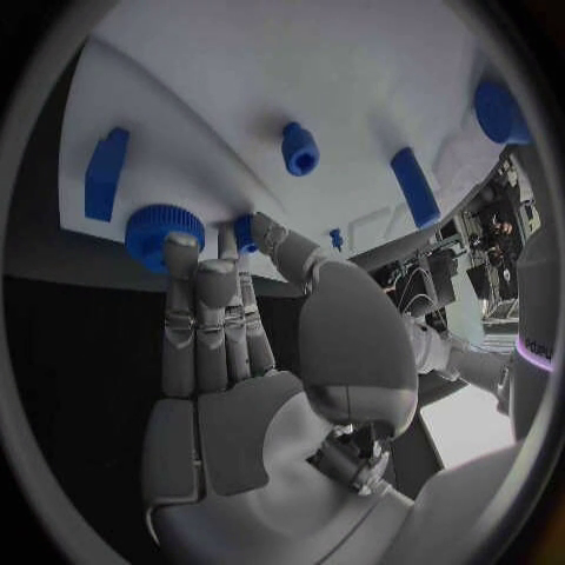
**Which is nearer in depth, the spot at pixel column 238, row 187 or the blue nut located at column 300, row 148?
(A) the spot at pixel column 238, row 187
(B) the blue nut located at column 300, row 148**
(B)

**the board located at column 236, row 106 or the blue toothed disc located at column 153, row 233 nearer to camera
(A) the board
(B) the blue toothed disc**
(A)

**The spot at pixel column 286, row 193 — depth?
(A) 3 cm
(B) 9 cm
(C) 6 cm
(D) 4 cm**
(B)

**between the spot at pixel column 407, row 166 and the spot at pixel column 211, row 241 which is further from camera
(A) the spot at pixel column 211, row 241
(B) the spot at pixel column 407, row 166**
(A)

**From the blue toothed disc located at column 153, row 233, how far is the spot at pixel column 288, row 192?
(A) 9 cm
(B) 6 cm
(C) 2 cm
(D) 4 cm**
(A)

